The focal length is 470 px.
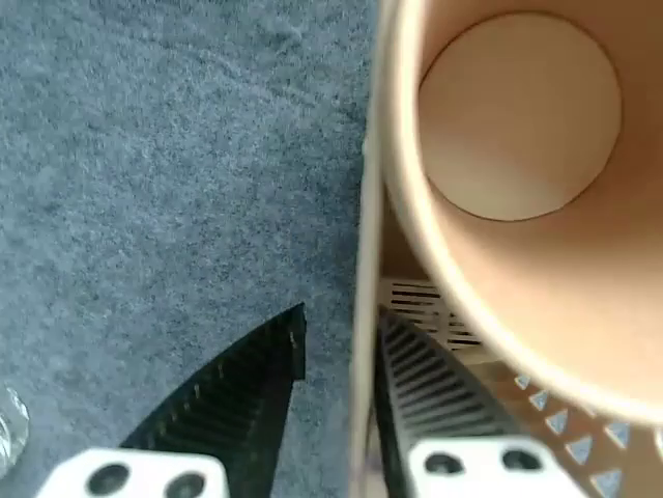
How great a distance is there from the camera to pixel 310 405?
26.1 centimetres

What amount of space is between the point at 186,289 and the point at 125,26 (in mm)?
128

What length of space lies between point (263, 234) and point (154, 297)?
68mm

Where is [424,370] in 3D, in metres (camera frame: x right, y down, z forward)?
(0.022, 0.028, 0.104)

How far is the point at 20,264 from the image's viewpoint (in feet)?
0.804

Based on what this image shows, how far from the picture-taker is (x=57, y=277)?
9.71 inches

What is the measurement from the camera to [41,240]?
24.1cm

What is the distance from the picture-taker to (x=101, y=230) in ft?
0.784

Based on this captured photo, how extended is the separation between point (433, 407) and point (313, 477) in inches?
8.24

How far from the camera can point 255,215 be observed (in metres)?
0.234

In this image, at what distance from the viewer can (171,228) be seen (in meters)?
0.238

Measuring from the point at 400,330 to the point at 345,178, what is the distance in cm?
11.8

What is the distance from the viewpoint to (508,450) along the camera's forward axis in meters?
0.078

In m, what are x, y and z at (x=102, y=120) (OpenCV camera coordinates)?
(-0.105, -0.058, 0.225)

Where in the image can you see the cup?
(517,134)
